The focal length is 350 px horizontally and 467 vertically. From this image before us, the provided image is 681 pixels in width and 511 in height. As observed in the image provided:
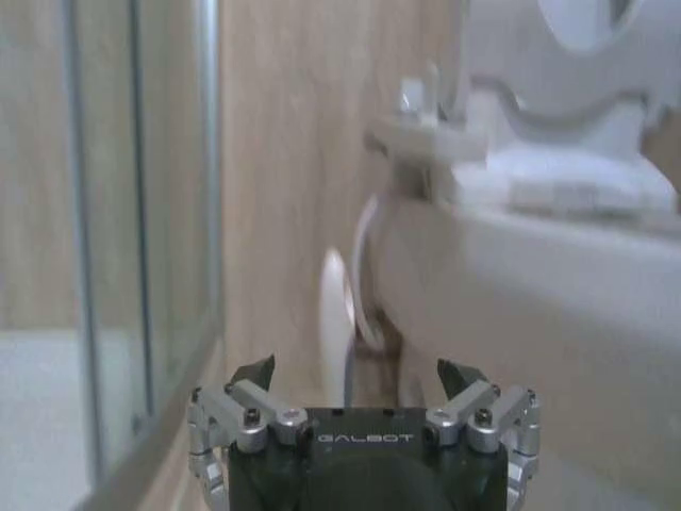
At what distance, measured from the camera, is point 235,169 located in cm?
86.7

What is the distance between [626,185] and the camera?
21.75 inches

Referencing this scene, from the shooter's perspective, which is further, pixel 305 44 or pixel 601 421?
pixel 305 44

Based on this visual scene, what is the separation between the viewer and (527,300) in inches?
13.98

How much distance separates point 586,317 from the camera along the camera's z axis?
30.5 cm

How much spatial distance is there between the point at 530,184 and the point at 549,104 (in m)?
0.114

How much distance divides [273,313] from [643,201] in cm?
78.4

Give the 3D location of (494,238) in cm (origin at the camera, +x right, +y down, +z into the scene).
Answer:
(17.7, -1.7, 40.0)

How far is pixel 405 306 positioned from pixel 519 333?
202 millimetres

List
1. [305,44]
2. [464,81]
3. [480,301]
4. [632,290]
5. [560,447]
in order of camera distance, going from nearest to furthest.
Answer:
[632,290], [560,447], [480,301], [464,81], [305,44]

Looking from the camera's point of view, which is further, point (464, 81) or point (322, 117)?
point (322, 117)

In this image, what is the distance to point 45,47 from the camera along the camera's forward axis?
2.340 ft

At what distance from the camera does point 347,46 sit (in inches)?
34.10

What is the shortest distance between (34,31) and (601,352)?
1040mm

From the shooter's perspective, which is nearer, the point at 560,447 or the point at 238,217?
the point at 560,447

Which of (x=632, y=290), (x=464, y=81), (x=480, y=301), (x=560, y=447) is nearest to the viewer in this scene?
(x=632, y=290)

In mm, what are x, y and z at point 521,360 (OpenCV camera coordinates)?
(188, 80, 358)

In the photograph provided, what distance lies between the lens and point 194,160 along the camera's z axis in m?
0.847

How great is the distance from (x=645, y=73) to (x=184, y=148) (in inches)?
35.90

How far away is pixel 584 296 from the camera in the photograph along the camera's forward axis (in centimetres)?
30.8

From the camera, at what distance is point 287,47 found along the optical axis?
851mm

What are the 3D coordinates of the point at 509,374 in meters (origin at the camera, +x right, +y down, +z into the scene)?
(0.181, 0.094, 0.372)

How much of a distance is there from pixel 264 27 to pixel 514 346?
2.574 ft
